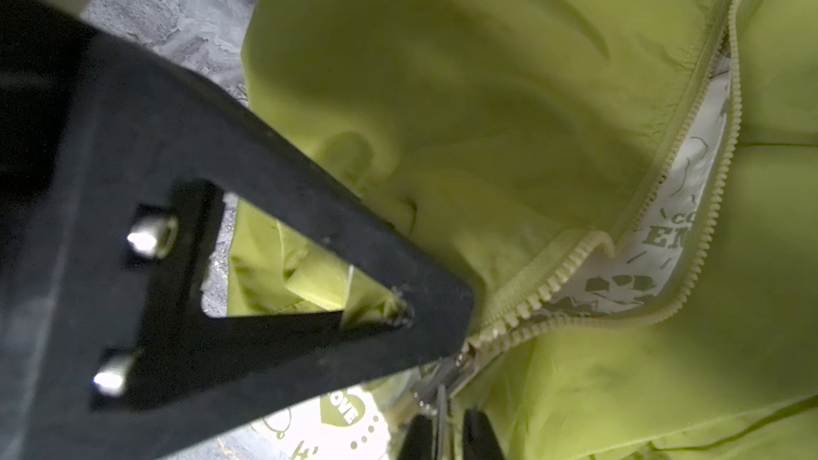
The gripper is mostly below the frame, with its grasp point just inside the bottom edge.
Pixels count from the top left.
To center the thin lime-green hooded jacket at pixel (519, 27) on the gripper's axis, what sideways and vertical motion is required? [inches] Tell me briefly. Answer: It's 1.7 in to the right and 2.4 in up.
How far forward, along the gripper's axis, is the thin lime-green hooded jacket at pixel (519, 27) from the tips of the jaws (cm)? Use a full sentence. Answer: The thin lime-green hooded jacket at pixel (519, 27) lies ahead of the gripper tips, along the gripper axis, by 19.2 cm.
